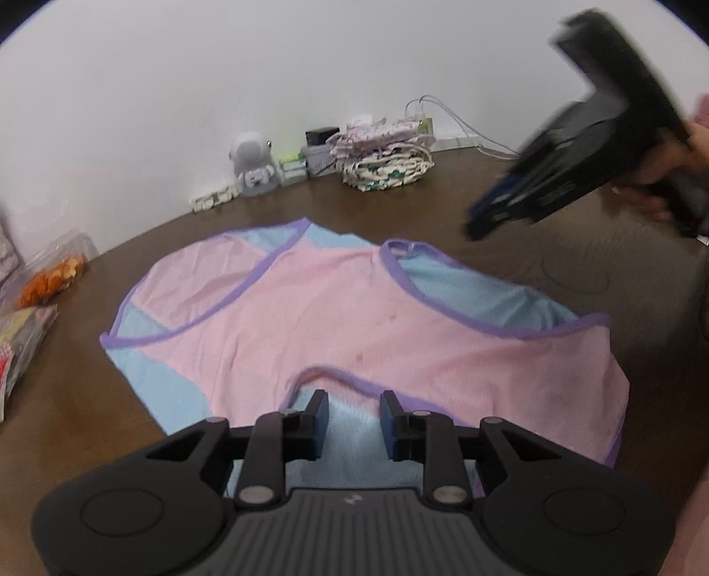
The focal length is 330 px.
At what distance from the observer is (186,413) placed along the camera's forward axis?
19.9 cm

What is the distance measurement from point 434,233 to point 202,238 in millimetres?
357

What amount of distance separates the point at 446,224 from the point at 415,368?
0.770 ft

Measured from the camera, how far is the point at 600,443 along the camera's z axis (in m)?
0.140

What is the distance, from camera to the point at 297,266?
0.331m

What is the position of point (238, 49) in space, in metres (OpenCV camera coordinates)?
(-0.242, -0.554, 0.471)

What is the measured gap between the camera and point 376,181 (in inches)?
19.78

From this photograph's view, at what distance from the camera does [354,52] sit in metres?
0.554

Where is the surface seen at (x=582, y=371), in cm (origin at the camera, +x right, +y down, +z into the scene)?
(14.9, 3.4, 17.8)

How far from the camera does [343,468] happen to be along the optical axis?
0.539 ft

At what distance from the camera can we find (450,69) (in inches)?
24.91

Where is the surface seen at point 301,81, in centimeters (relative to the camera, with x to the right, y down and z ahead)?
(-11.8, -50.7, 56.2)

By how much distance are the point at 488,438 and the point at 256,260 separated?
1.089ft

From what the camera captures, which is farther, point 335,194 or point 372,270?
point 335,194

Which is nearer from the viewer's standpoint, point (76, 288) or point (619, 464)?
point (619, 464)

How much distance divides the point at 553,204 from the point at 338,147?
16.76 inches

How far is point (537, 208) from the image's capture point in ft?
0.559

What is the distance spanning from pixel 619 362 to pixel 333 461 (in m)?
0.212

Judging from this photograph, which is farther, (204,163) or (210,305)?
(204,163)

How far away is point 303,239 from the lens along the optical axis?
0.382 metres

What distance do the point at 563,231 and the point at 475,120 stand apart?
593 millimetres

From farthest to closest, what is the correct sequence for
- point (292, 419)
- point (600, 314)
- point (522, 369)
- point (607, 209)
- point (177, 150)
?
point (177, 150), point (607, 209), point (600, 314), point (522, 369), point (292, 419)

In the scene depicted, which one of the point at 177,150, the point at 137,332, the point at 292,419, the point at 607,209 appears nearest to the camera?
the point at 292,419
